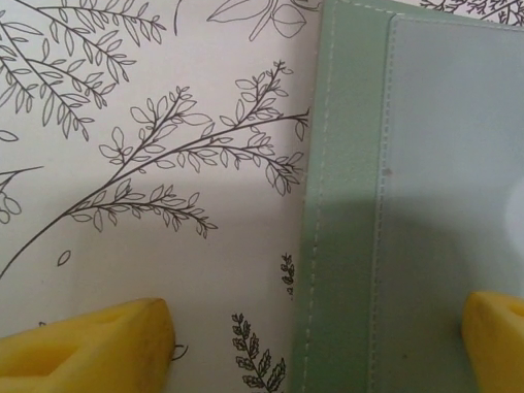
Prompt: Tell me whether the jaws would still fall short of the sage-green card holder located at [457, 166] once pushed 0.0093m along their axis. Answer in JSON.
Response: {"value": true}

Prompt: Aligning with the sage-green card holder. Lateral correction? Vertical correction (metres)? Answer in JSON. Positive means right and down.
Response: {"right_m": 0.036, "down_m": -0.027}

